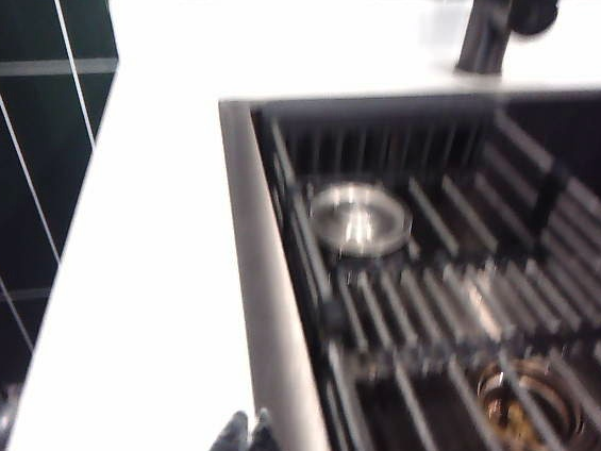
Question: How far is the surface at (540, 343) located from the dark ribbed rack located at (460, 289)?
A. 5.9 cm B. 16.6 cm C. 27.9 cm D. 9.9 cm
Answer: A

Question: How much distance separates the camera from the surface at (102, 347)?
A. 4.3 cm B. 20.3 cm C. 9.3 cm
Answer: B

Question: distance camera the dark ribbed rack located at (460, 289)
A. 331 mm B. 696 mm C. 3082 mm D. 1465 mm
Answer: A

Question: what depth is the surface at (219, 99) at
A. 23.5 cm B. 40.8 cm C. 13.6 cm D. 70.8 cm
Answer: B

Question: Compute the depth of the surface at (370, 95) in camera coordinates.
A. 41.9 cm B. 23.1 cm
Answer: A

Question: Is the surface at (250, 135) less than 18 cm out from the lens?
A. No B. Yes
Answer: A

